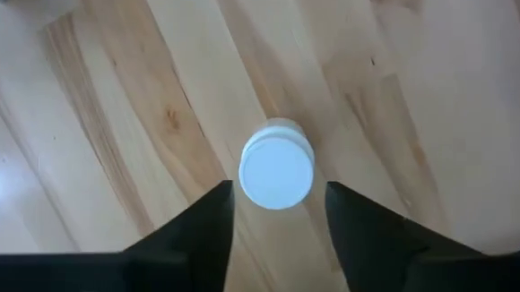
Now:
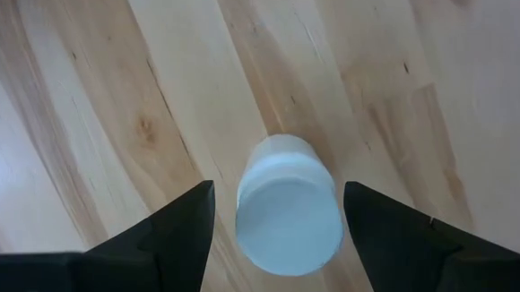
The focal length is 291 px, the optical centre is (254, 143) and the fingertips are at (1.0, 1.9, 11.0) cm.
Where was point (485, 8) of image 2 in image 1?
[433, 12]
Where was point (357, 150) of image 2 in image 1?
[337, 129]
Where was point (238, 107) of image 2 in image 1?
[242, 98]
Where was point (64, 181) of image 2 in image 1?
[109, 162]
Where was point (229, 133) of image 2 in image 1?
[236, 118]
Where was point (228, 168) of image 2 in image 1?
[235, 147]
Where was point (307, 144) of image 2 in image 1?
[297, 125]
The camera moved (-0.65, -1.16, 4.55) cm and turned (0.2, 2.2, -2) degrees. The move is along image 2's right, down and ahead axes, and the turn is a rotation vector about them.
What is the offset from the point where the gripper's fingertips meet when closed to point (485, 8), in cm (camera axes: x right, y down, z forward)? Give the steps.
Match in image 1: (433, 12)
Lens distortion: small
With the camera's turn undone = (433, 12) rotated by (-0.2, -2.2, 2) degrees = (422, 22)
Parallax in x = 422 - 485 = -63 px
Pixels from centre = 422 - 254 = 168 px
Depth = (focal length * move right - pixels from centre * move ahead) / parallax = (291 * (-0.65) - 168 * 4.55) / (-63) = (-189.15 - 764.4) / (-63) = -953.55 / (-63) = 15.1 cm
Right of the camera = (x - centre x) * depth / focal length = (485 - 254) * 15.1 / 291 = 12.0 cm
Down from the camera = (y - centre y) * depth / focal length = (8 - 143) * 15.1 / 291 = -7.0 cm
From the fingertips = (right, down, depth) - fingertips = (12.0, -7.0, 15.1) - (1.0, 1.9, 11.0) = (11.0, -8.9, 4.1) cm
Between the fingers? no
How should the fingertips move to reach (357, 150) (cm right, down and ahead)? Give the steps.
Match in image 1: (337, 129)
Lens distortion: small
With the camera's turn undone = (337, 129) rotated by (-0.2, -2.2, 2) degrees = (325, 133)
Parallax in x = 325 - 357 = -32 px
Pixels from centre = 325 - 254 = 71 px
Depth = (focal length * move right - pixels from centre * move ahead) / parallax = (291 * (-0.65) - 71 * 4.55) / (-32) = (-189.15 - 323.05) / (-32) = -512.2 / (-32) = 16.0 cm
Right of the camera = (x - centre x) * depth / focal length = (357 - 254) * 16.0 / 291 = 5.7 cm
Down from the camera = (y - centre y) * depth / focal length = (150 - 143) * 16.0 / 291 = 0.4 cm
From the fingertips = (right, down, depth) - fingertips = (5.7, 0.4, 16.0) - (1.0, 1.9, 11.0) = (4.7, -1.5, 5.0) cm
Between the fingers? no
